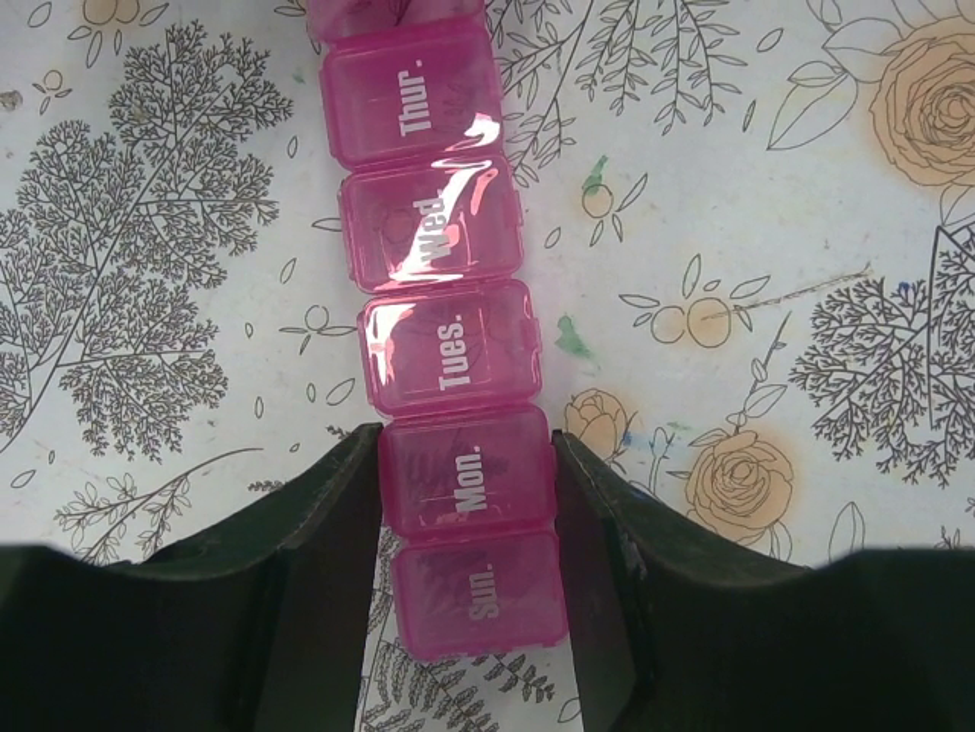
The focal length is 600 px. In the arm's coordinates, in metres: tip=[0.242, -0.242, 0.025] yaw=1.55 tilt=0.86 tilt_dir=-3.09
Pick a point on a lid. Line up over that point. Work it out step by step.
Lid: at (451, 349)
Spot straight below the gripper: (470, 443)
Gap right in the image ≈ -0.002 m
Gap up in the image ≈ 0.023 m
Image right, in the arm's axes = (cos(yaw), sin(yaw)) = (cos(1.55), sin(1.55)) = (0.021, 1.000)
Image up, in the arm's axes = (-sin(yaw), cos(yaw)) = (-1.000, 0.021)
Move = gap right * image right + gap up * image up = -0.002 * (0.021, 1.000) + 0.023 * (-1.000, 0.021) = (-0.023, -0.002) m
Target = tip + move = (0.242, -0.242) + (-0.023, -0.002) = (0.219, -0.244) m
Length of the move = sqrt((-0.023)^2 + (-0.002)^2) = 0.023 m
Lined up before the move (within 0.02 m)? 0.023 >= 0.02, so no
